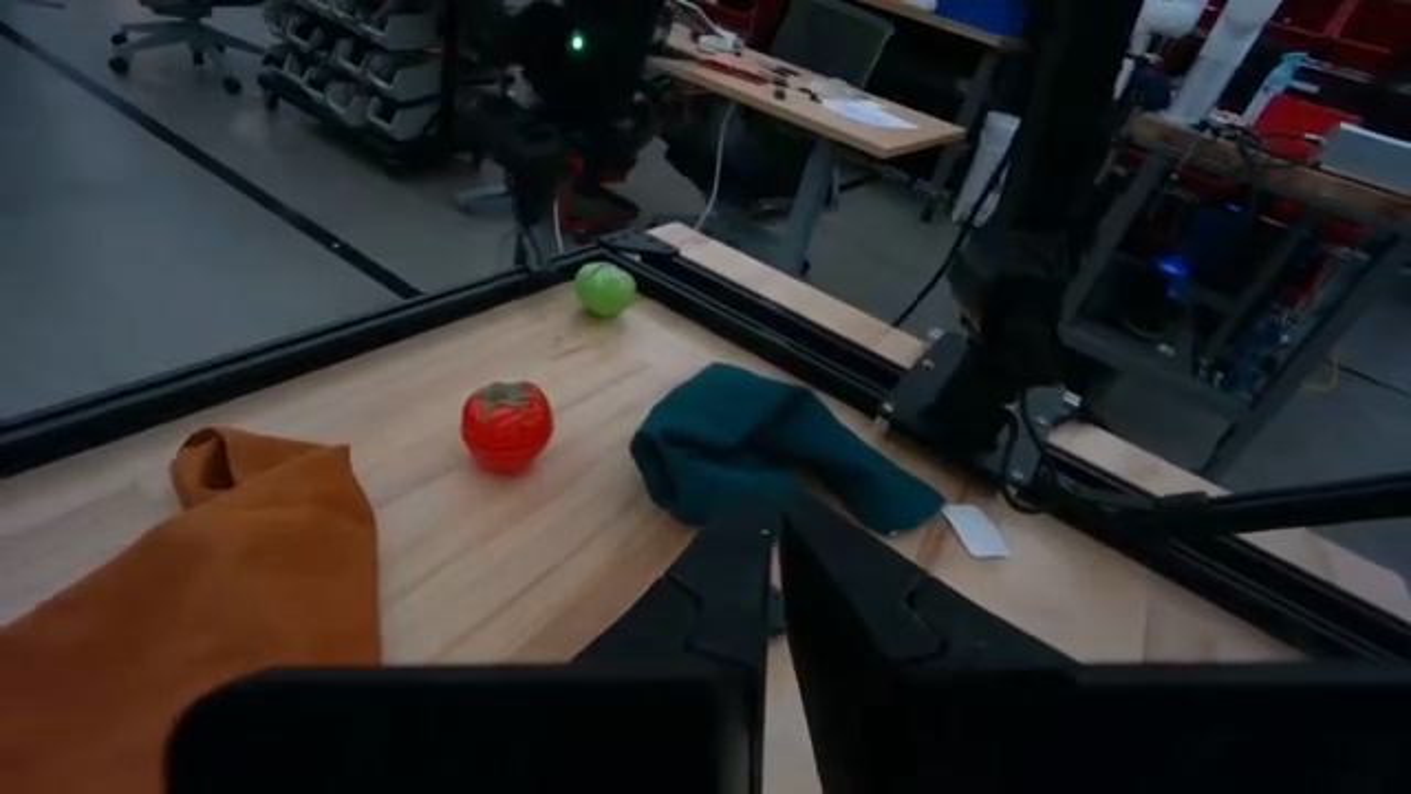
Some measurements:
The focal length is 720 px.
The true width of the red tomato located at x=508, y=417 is 5.2 centimetres.
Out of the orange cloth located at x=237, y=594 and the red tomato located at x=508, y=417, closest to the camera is the orange cloth.
